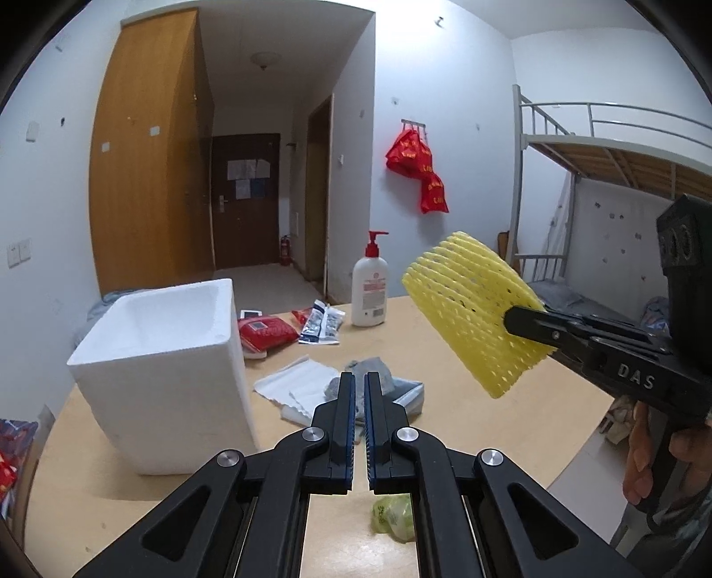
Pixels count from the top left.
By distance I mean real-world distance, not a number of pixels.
(1) How far are the spot at pixel (129, 359) and the spot at pixel (351, 178) from each other?
Solution: 77.9 in
(2) Camera-to-spot at pixel (549, 140) range?
Solution: 39.5 in
(3) Estimate the distance from the camera to the spot at pixel (129, 359).
Solution: 6.3 in
(4) What's the z-distance of the spot at pixel (343, 339) from the camera?
Solution: 20.9 in
(5) Let me check the distance from the spot at pixel (359, 487) to the spot at pixel (555, 482).
Solution: 9.2 in
(6) What's the distance from my viewpoint to the spot at pixel (555, 482)?
Solution: 8.3 in
